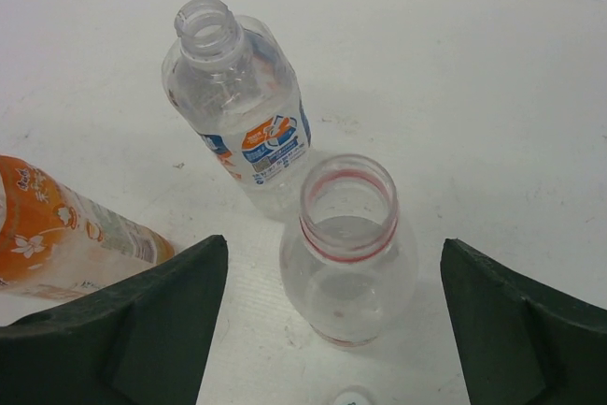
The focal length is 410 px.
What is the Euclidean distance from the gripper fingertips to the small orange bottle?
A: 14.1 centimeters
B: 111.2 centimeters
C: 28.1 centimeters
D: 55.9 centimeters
A
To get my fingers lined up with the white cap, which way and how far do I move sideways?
right 0.6 centimeters
